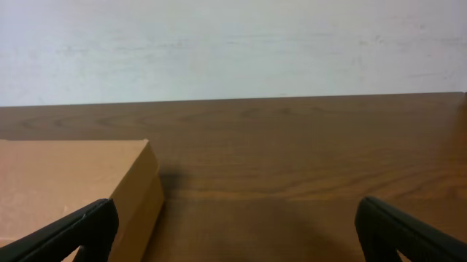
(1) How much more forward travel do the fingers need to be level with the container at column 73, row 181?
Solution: 11 cm or so.
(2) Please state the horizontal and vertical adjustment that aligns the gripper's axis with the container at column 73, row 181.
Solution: It's 15 cm to the left and 6 cm down.
